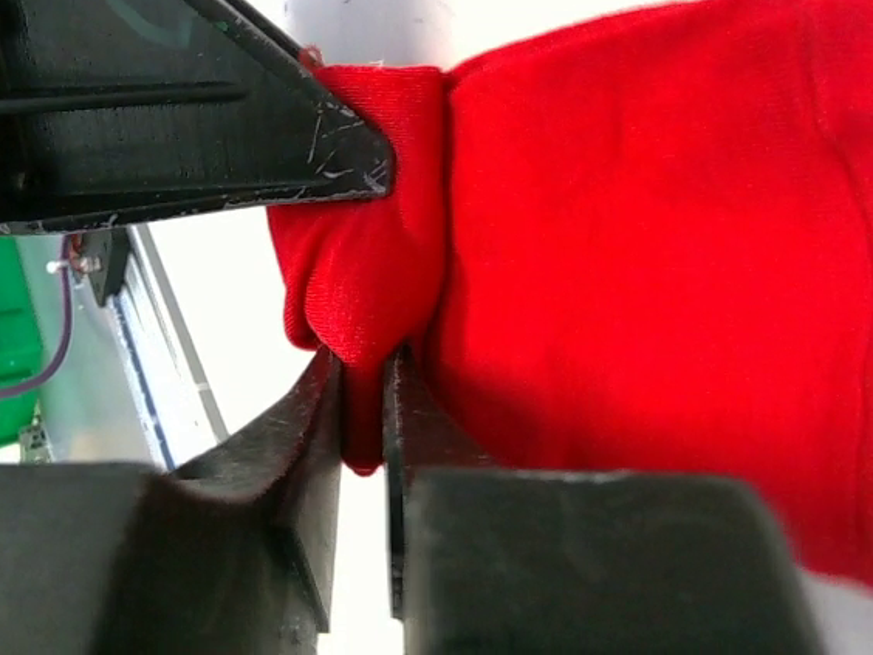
Operator: How far am I from the red fabric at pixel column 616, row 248, measured at the fingertips?
Robot: 68 millimeters
